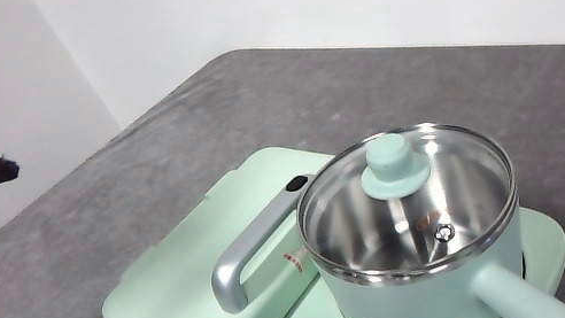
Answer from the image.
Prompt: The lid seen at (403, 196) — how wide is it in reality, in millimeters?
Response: Around 98 mm across.

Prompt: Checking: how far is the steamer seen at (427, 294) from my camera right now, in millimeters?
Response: I'd say 327 mm.

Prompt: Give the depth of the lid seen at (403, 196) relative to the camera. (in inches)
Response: 13.9 in.

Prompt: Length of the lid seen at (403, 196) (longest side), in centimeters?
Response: I'd put the lid seen at (403, 196) at 15.0 cm.

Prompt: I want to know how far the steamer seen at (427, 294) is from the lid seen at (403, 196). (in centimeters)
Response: Looks like 7.0 cm.

